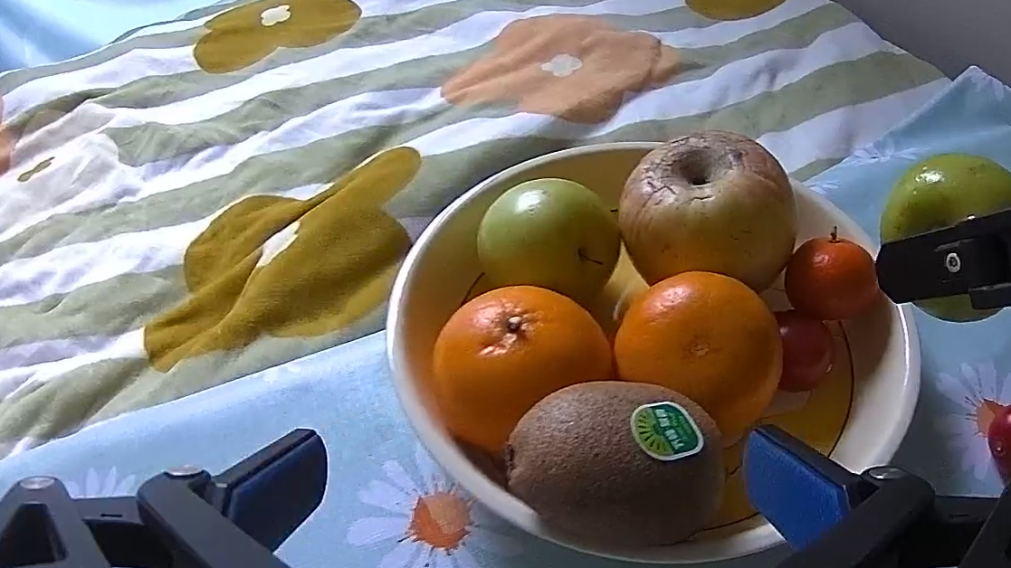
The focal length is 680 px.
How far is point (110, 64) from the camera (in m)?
0.873
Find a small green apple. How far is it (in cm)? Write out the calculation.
Pixel: (548, 239)
Endpoints: (479, 224), (619, 252)
Apparent size = √((619 - 479)² + (252 - 224)²) = 143 px
Actual size ≈ 5.5 cm
Distance from the camera = focal length · actual size / apparent size = 680 · 5.5 / 143 = 26.2 cm
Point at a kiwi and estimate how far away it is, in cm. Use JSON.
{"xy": [614, 460], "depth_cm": 17.4}
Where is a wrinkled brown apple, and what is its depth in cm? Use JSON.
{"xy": [709, 213], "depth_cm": 23.8}
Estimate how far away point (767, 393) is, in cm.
21.6
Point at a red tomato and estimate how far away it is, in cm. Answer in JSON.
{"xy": [803, 351], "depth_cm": 23.5}
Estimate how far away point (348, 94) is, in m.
0.793
